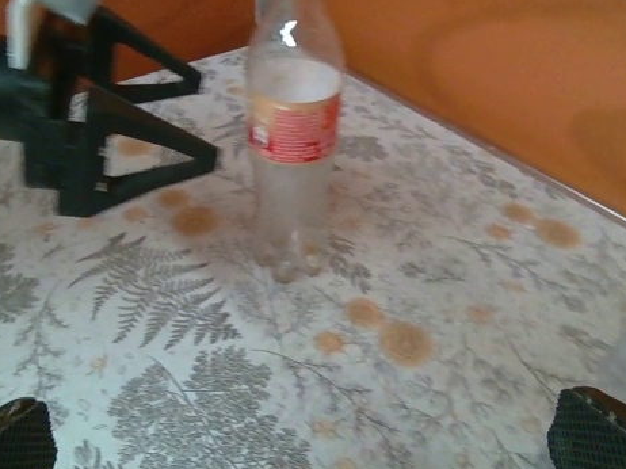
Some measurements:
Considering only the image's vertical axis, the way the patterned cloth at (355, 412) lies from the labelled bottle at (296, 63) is down.
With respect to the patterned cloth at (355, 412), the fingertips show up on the left side of the frame.
